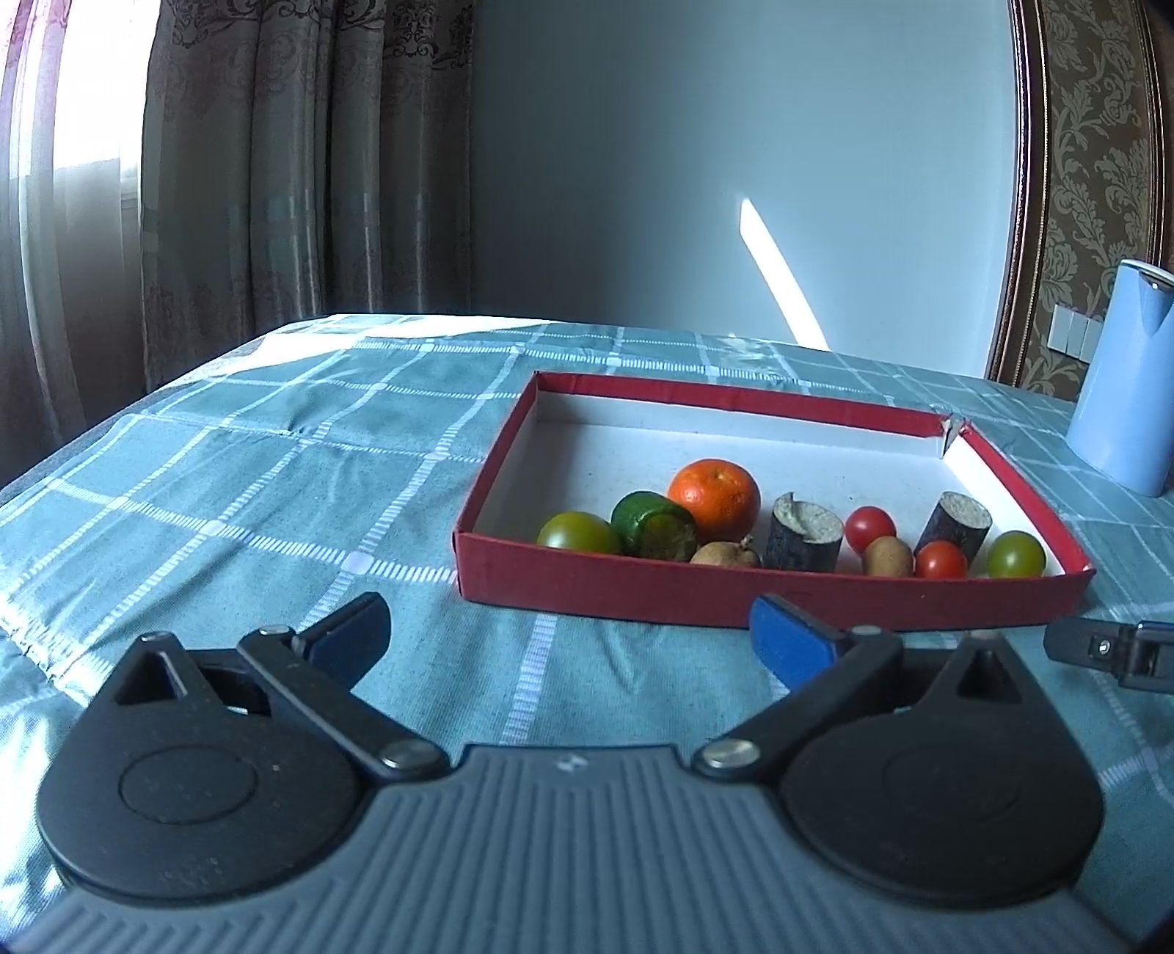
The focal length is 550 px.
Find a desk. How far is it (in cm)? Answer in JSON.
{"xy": [221, 529], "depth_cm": 24.1}
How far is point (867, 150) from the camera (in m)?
0.856
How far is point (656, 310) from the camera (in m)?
1.197
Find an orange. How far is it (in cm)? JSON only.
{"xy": [714, 500], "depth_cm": 23.7}
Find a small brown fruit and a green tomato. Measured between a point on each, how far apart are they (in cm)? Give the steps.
Small brown fruit: at (725, 555), depth ≈ 20.7 cm
Green tomato: at (578, 533), depth ≈ 20.9 cm
Offset across the image ≈ 5.8 cm
Depth offset = 20.9 - 20.7 = 0.2 cm
Straight-line distance = √(offset across the image² + depth offset²) = √(5.8² + 0.2²) = 5.8 cm
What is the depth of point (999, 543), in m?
0.219
